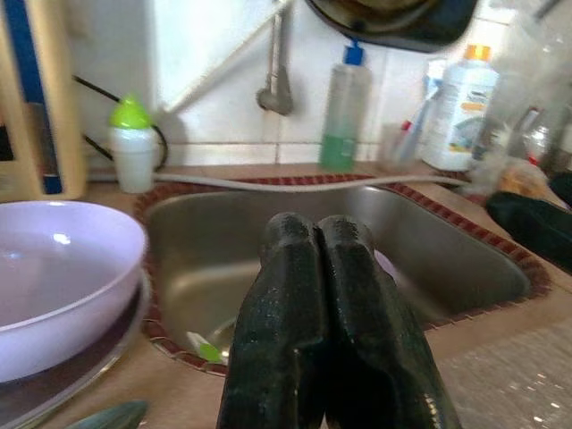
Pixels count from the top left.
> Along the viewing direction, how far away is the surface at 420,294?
55.3 centimetres.
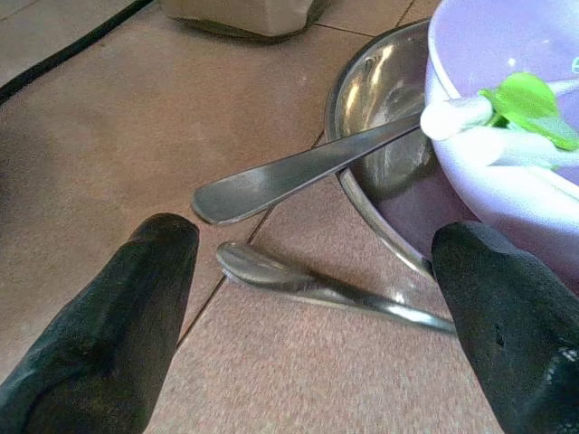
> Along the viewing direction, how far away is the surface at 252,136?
19.0 centimetres.
